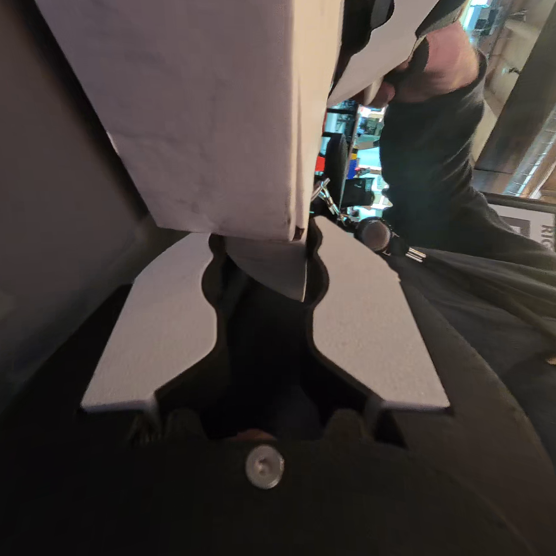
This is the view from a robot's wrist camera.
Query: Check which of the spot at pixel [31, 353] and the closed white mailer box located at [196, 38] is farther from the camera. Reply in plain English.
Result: Between the spot at pixel [31, 353] and the closed white mailer box located at [196, 38], the object deeper in the scene is the spot at pixel [31, 353].
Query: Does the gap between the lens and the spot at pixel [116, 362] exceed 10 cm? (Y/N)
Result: N
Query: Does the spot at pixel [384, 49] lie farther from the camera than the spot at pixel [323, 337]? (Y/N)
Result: Y
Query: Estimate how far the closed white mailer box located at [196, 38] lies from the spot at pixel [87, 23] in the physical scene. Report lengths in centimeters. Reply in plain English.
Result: Straight-line distance, the spot at pixel [87, 23] to the closed white mailer box located at [196, 38]: 2.3 cm.
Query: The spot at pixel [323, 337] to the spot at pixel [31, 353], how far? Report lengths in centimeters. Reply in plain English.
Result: The spot at pixel [323, 337] and the spot at pixel [31, 353] are 8.2 cm apart.
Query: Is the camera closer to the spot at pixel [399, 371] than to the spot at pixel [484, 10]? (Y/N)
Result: Y
